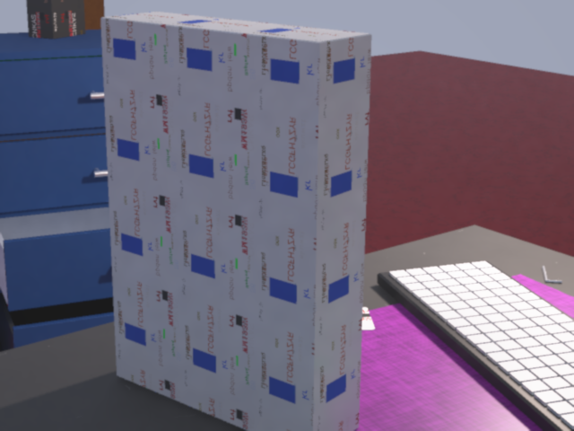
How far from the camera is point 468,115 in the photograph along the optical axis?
4933 millimetres

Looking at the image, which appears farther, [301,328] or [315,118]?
[301,328]

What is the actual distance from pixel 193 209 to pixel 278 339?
115 mm

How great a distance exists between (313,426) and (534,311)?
32.3 cm

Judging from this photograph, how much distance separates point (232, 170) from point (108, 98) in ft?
0.436

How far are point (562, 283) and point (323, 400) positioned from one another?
443 mm

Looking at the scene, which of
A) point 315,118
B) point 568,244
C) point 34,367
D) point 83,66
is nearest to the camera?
point 315,118

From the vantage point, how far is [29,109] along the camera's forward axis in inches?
71.23

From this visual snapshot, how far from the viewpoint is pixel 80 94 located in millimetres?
1837

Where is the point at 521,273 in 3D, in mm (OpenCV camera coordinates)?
(255, 63, 1106)

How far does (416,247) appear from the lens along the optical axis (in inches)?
46.70

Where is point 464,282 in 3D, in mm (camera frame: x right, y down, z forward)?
(179, 68, 1031)

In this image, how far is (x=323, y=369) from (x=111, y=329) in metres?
0.298

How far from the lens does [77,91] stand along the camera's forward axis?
6.016 ft

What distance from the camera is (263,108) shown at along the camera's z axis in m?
0.687

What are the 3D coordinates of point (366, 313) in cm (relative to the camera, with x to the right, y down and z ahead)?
(7.7, 9.5, 98.9)

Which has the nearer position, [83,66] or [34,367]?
[34,367]

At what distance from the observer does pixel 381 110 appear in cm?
502.0

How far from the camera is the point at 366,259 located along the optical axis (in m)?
1.143

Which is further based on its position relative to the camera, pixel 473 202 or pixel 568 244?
pixel 473 202

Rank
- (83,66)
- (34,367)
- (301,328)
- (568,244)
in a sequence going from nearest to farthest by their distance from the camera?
(301,328) → (34,367) → (83,66) → (568,244)

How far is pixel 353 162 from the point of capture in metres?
0.702

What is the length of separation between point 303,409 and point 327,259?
4.43 inches
